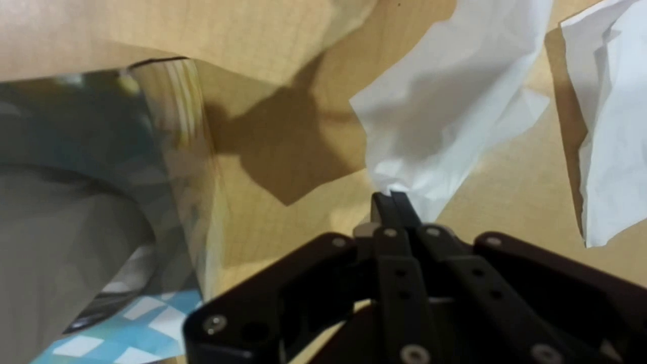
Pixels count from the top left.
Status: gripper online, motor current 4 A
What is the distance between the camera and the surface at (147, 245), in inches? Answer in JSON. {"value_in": 5.2}
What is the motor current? The motor current is 4 A.
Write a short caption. A black robot gripper reaches a crumpled white tissue on a wooden surface.
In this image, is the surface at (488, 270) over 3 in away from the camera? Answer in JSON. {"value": true}
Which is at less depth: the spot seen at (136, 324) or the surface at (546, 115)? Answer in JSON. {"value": "spot seen at (136, 324)"}
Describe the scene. A black gripper comes in from the bottom over a light wood-coloured surface, with its tips at a thin white sheet like a tissue. Another folded white sheet lies at the right edge. On the left is a shiny, reflective object, with a blue and white checked pattern near the bottom and a dark shadow on the surface beside it.
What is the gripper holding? The gripper's tips are pinching or touching a piece of thin white paper that looks like tissue.
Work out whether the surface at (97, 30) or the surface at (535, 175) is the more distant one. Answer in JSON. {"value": "surface at (535, 175)"}
